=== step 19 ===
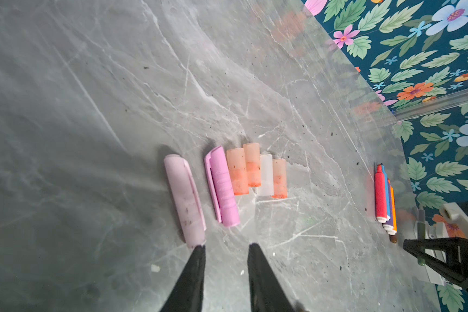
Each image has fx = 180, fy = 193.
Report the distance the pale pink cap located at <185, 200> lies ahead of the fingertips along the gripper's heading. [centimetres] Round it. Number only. 3
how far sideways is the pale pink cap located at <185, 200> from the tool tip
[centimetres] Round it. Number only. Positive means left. +3
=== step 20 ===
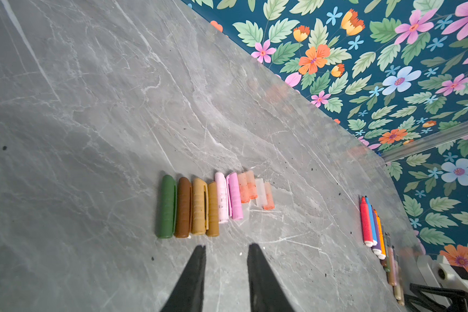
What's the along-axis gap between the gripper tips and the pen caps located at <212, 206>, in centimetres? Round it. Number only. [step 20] 10
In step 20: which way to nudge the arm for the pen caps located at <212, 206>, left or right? left
